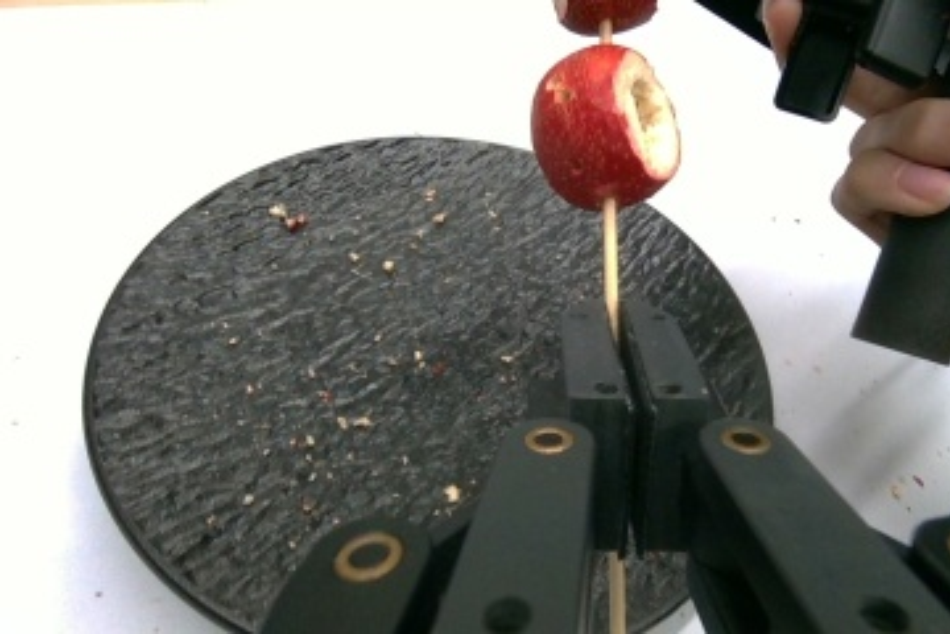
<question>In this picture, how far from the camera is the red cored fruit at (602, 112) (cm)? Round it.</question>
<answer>9 cm.</answer>
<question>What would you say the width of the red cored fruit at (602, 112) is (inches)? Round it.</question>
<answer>1 in.</answer>
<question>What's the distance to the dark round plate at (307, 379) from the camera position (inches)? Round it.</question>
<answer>7 in.</answer>
